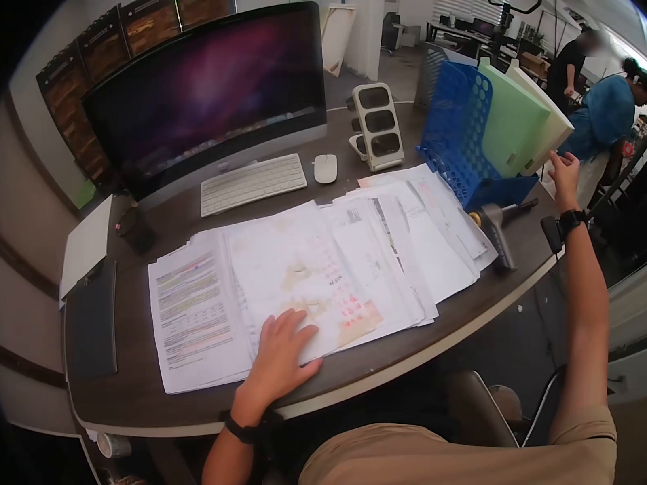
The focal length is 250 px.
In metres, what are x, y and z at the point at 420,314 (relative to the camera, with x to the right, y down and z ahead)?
(0.174, 0.132, 0.413)

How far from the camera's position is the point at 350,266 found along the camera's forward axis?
0.474 meters

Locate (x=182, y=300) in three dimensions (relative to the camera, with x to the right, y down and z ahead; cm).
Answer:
(-28.9, 11.3, 43.5)

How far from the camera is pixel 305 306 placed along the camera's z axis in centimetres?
44.0

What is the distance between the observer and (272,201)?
0.588 metres

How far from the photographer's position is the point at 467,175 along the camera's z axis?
1.678 ft

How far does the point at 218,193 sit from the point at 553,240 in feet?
2.565

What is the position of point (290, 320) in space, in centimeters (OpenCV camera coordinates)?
(-5.7, 13.2, 40.5)

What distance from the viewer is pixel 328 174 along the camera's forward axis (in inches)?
23.90

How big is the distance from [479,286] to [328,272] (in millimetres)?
322

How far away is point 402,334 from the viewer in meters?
0.403

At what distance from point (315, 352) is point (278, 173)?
44.8 cm

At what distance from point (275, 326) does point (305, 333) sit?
0.053 meters

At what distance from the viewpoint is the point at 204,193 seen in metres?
0.614

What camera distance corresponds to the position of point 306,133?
0.578m

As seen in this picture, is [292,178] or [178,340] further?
[292,178]

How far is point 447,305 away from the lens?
42.1 cm

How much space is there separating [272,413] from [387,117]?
2.329ft

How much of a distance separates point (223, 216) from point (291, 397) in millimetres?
433
